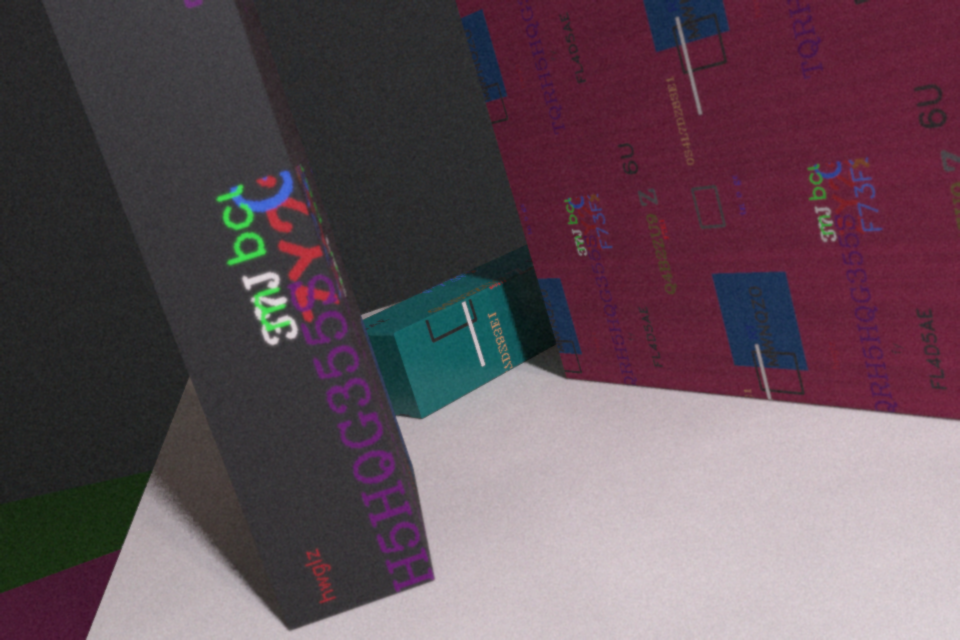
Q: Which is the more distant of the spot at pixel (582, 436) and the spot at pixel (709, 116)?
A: The spot at pixel (582, 436), I'd say.
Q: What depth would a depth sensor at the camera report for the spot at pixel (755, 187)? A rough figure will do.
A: Depth: 10 inches.
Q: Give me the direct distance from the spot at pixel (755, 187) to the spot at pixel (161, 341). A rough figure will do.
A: I'd say 151 inches.
